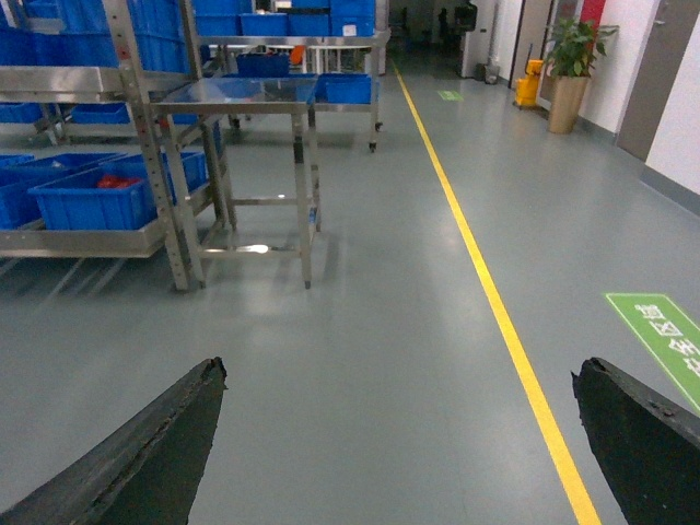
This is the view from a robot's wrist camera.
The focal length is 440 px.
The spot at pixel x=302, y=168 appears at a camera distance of 164 cm.
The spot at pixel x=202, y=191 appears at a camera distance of 222 cm.
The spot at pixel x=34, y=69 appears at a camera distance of 130 cm.
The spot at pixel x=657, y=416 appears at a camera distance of 8 cm.
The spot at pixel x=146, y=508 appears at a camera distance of 7 cm.
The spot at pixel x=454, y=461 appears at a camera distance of 120 cm.
